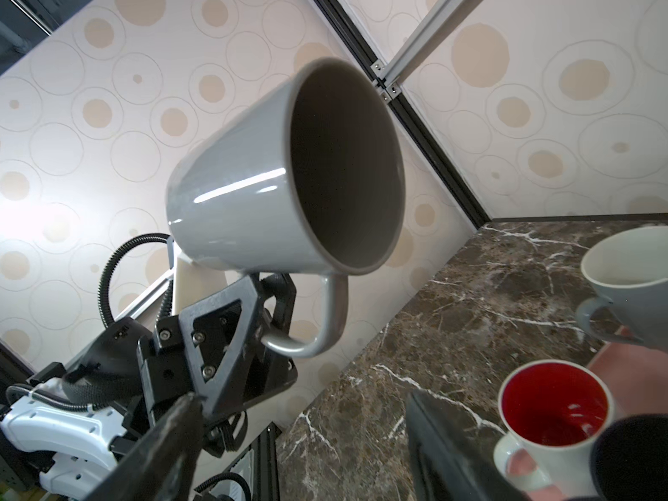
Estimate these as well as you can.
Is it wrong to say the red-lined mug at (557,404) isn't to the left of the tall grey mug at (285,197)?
no
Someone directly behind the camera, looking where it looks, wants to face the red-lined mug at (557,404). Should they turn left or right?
right
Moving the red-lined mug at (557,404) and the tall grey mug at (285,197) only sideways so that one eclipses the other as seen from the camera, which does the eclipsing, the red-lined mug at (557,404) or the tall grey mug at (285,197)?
the tall grey mug
